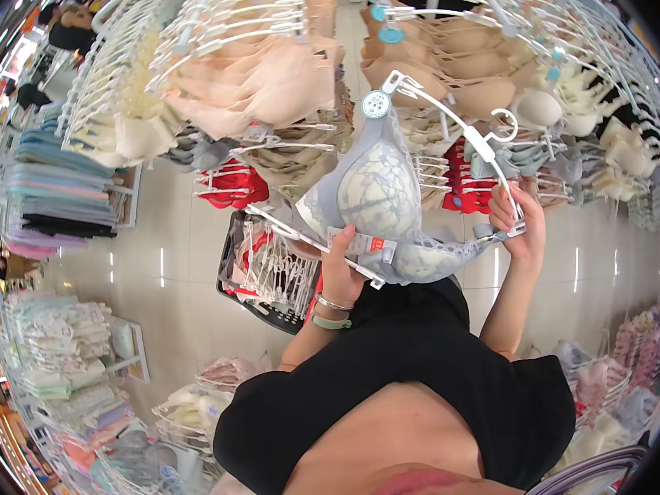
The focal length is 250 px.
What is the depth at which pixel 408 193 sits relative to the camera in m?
0.273

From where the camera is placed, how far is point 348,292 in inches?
13.63

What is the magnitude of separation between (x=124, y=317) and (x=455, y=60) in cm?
254.9

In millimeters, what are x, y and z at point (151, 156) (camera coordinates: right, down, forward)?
(-465, -242, 514)

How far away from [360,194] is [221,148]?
662mm

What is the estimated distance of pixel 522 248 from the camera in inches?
10.91

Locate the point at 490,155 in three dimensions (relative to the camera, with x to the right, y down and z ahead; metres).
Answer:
(0.197, -0.111, 0.250)

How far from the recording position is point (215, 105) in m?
0.359

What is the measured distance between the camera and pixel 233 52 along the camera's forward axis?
35.6cm

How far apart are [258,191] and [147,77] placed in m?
0.716

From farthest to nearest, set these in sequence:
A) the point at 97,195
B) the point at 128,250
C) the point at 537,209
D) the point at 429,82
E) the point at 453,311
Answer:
the point at 128,250 → the point at 97,195 → the point at 453,311 → the point at 429,82 → the point at 537,209

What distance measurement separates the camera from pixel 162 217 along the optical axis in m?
1.588

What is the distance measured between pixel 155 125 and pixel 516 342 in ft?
2.724

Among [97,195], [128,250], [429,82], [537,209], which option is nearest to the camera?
[537,209]

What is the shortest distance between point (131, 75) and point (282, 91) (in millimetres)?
364

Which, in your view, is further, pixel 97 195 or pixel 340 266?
pixel 97 195

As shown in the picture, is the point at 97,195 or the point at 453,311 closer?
the point at 453,311

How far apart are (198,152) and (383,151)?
2.187 feet

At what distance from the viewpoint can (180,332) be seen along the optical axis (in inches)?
60.22

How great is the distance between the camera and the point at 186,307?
1.560 m

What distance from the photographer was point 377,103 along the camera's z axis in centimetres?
26.9

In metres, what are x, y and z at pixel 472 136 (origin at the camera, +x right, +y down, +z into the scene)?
(0.173, -0.132, 0.249)

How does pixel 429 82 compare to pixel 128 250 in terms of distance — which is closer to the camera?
pixel 429 82
